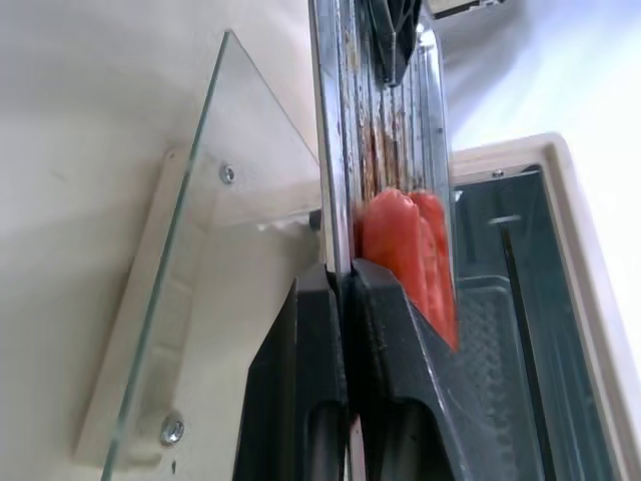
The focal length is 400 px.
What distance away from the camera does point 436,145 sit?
0.610ft

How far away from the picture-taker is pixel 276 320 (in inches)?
2.86

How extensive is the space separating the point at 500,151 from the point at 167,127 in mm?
204

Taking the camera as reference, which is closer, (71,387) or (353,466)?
(353,466)

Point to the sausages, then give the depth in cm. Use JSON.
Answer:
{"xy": [401, 241], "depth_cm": 9.8}

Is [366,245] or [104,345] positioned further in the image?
[104,345]

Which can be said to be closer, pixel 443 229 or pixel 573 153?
pixel 443 229

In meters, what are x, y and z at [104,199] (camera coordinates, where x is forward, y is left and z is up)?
(0.164, 0.088, 0.017)

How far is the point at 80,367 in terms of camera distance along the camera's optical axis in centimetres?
14.1

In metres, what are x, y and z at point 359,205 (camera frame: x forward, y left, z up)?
(0.111, -0.012, 0.010)

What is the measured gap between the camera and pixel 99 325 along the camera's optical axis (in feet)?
0.493

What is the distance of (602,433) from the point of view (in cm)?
17.9

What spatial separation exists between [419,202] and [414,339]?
0.235 feet

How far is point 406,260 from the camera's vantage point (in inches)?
3.83

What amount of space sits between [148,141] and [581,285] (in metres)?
0.228

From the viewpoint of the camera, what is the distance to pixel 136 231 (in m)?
0.175

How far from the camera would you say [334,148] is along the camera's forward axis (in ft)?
0.297

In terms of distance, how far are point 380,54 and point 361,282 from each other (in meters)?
0.100
